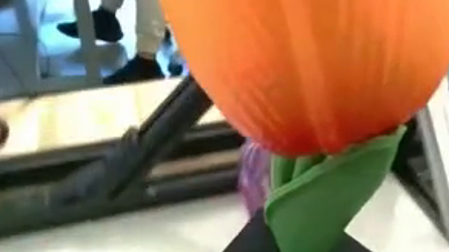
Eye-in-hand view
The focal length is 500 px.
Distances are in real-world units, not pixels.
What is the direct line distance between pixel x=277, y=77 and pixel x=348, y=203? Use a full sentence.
Measured in 3D, the distance from pixel x=277, y=77 to pixel x=348, y=203 is 0.024 meters.
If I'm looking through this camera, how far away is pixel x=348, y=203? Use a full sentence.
Pixel x=348, y=203 has a depth from the camera of 0.077 meters.
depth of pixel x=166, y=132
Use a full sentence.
The depth of pixel x=166, y=132 is 0.335 meters.
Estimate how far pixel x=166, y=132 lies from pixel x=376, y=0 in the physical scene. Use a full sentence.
Taking depth into account, pixel x=376, y=0 and pixel x=166, y=132 are 0.278 meters apart.
